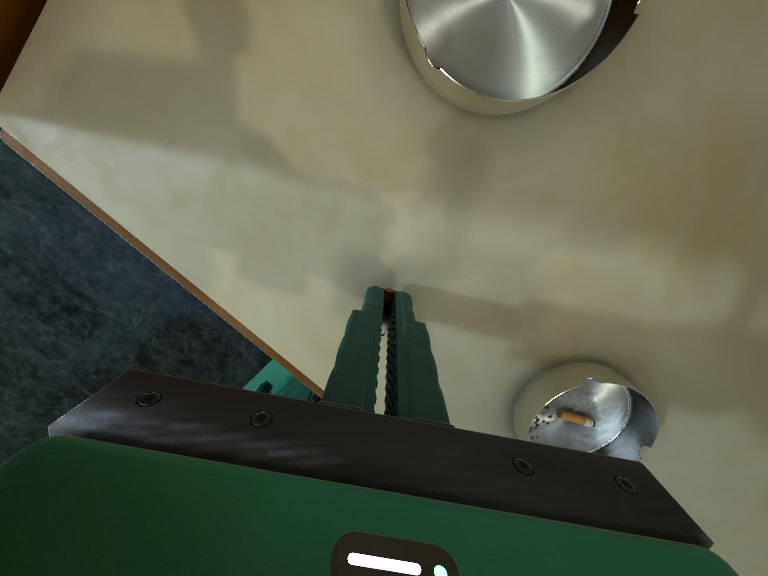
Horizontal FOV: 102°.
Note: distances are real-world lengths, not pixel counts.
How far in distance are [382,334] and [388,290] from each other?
0.031 meters

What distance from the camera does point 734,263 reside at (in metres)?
0.218

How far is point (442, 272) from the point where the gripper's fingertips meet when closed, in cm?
4.9

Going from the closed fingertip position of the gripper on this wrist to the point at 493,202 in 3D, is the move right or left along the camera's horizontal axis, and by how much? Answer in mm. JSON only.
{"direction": "right", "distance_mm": 72}

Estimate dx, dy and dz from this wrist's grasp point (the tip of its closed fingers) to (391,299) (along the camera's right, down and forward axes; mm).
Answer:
(3, -4, -7)

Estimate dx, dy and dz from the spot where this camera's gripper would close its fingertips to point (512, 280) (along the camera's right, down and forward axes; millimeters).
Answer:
(91, -17, 17)

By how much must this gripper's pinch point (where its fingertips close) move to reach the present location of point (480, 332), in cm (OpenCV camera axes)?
(7.2, 2.2, 3.1)

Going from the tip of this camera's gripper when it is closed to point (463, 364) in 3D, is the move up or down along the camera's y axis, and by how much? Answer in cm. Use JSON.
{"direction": "down", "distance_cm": 4.9}

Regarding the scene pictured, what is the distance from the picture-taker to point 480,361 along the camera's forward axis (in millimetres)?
246

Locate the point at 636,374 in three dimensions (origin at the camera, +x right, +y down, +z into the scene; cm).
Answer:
(20.0, 6.9, 24.7)

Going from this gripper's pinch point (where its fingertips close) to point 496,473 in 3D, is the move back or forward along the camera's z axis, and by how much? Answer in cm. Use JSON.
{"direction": "back", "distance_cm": 14.2}

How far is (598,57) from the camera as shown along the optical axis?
164 mm

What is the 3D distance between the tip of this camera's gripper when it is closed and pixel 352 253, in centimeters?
4.6

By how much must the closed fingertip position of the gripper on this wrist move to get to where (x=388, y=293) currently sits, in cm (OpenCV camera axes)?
(0.1, -0.8, -0.9)

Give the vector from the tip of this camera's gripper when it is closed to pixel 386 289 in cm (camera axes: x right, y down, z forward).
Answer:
(0.0, -1.1, -0.6)

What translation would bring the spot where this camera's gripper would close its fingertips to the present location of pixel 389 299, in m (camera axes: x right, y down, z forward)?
(0.002, -0.004, -0.008)

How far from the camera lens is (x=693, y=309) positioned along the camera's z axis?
0.229m

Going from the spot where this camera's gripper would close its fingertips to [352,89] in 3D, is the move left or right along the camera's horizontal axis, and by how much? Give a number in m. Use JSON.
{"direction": "left", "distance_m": 0.021}
